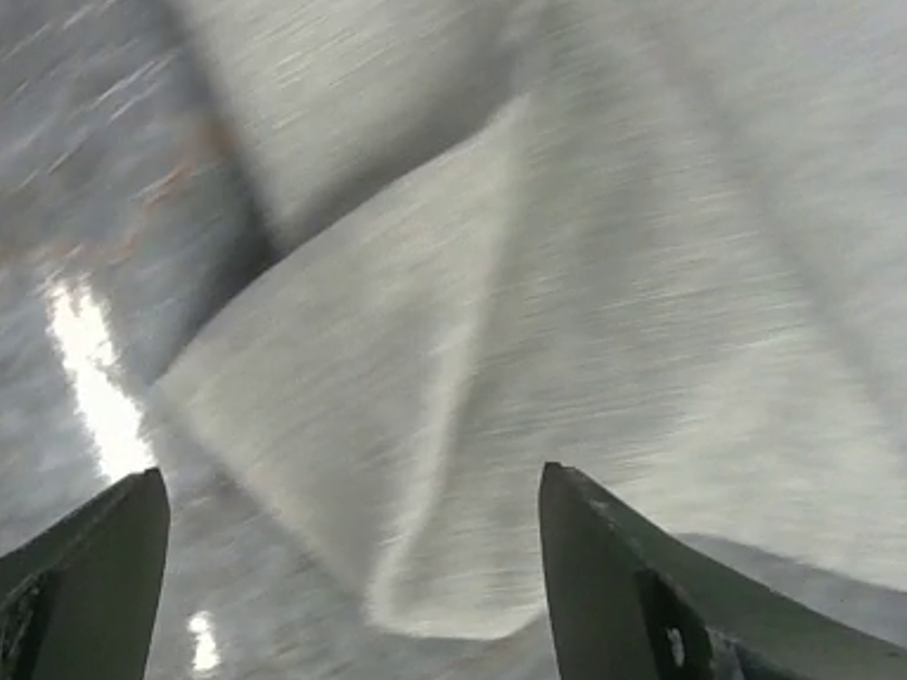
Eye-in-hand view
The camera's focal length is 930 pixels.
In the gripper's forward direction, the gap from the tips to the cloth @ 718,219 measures 0.101 metres.
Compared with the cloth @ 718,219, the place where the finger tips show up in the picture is lower.
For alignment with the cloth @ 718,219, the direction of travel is right.
